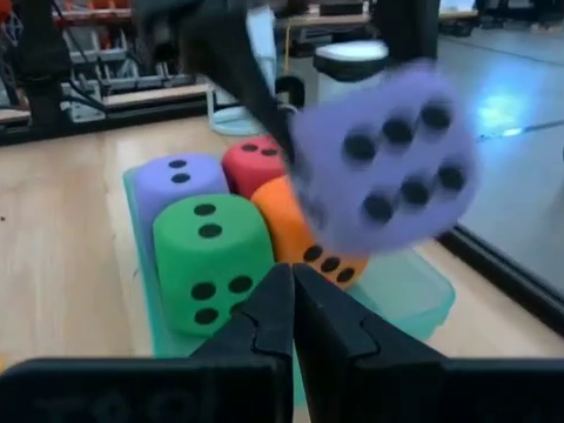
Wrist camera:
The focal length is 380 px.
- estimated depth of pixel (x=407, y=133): 18.1 cm.
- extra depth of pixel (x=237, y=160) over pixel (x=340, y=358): 28.6 cm.
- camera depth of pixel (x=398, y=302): 32.1 cm.
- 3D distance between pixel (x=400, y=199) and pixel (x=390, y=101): 4.5 cm.
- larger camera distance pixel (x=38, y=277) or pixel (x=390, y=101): Pixel (x=38, y=277).
